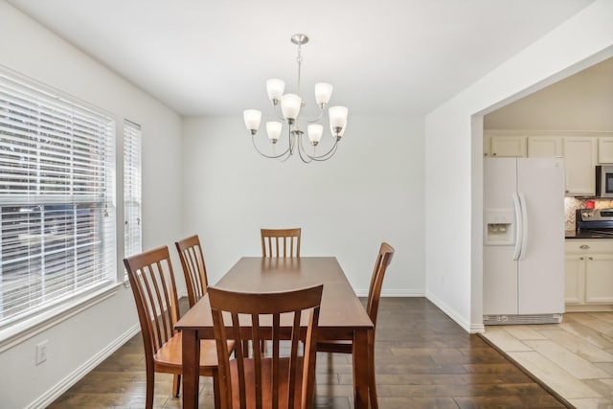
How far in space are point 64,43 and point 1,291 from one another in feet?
5.52

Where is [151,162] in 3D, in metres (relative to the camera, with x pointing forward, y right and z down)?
(3.65, -1.70, -0.46)

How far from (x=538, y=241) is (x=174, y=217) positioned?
13.6 ft

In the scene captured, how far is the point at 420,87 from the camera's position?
3.33 metres

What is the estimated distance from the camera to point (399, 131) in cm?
447

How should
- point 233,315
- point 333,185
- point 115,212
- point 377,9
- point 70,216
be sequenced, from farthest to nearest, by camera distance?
point 333,185, point 115,212, point 70,216, point 377,9, point 233,315

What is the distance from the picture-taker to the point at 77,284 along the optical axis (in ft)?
8.11

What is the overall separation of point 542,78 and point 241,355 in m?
2.64

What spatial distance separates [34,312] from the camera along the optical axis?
2049 mm

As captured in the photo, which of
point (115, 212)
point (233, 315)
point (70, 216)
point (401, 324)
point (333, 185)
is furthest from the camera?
point (333, 185)

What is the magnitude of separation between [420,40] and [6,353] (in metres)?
3.21

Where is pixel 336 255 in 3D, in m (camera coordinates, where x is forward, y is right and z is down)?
(4.48, 0.41, 0.69)

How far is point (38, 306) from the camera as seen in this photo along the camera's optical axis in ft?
6.89

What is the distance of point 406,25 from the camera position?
213 centimetres

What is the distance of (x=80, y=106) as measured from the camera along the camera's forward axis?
8.11ft

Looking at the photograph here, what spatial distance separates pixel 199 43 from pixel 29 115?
117 cm

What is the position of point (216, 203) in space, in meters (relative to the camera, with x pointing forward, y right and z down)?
(4.49, -1.21, -0.01)

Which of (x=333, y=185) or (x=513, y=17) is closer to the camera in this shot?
(x=513, y=17)

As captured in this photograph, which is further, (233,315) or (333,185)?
(333,185)

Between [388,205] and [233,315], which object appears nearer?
[233,315]

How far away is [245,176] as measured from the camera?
176 inches

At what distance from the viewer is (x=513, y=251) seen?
3342mm

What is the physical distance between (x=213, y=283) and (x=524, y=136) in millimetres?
4271
